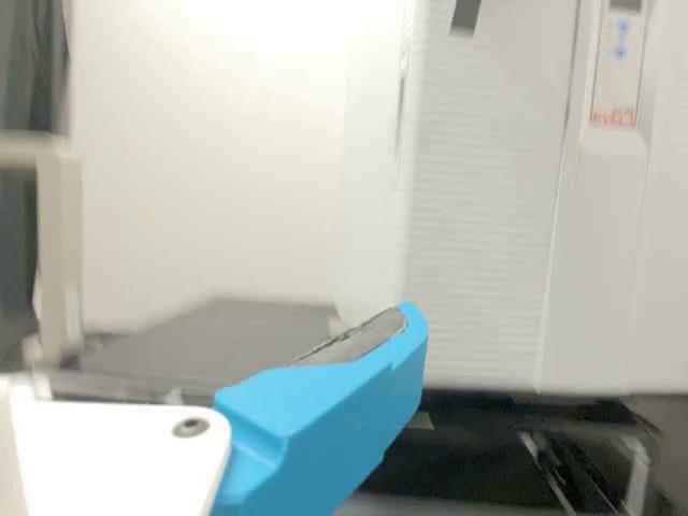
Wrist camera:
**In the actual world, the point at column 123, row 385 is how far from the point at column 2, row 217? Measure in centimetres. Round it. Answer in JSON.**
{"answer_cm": 86}

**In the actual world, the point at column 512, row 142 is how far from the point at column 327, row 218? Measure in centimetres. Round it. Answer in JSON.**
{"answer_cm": 79}

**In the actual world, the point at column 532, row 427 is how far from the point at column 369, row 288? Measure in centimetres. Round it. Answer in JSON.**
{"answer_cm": 20}

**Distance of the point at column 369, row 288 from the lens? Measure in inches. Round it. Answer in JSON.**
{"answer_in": 20}

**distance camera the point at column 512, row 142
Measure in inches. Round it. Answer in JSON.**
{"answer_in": 15}

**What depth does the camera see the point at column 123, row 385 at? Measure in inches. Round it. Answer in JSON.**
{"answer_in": 20}

